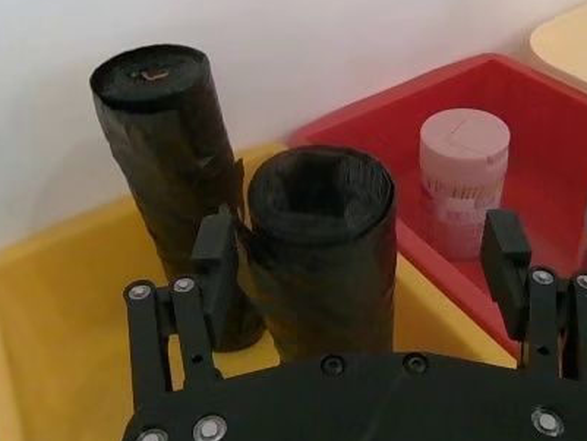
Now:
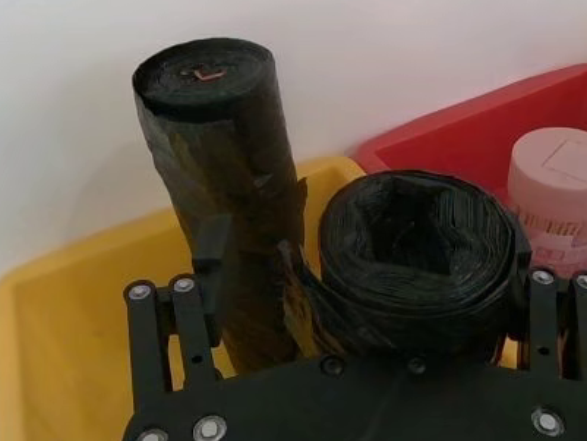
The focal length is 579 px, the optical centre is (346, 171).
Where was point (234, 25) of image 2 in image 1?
[170, 32]
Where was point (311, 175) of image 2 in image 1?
[249, 158]
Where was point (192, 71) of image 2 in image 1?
[140, 73]
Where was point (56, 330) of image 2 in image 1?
[27, 310]
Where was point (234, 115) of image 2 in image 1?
[178, 107]
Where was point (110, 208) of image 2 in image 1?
[70, 199]
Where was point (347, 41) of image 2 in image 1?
[276, 42]
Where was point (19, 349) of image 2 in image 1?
out of view
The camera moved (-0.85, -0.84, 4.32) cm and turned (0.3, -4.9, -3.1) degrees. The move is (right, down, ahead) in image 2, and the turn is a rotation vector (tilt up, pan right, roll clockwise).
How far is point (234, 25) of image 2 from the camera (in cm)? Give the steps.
Same point in image 1: (170, 32)
Lens distortion: small
Corrected for the turn = (170, 32) rotated by (-0.3, 4.9, 3.1) degrees = (230, 30)
Parallax in y = 30 - 25 = 5 px, too small to triangulate
Depth by eye: about 27.1 cm
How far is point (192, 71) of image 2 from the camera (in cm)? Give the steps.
Same point in image 1: (140, 73)
Lens distortion: small
Corrected for the turn = (140, 73) rotated by (-0.3, 4.9, 3.1) degrees = (200, 69)
Parallax in x = 200 - 192 = 8 px, too small to triangulate
Depth by eye: about 18.6 cm
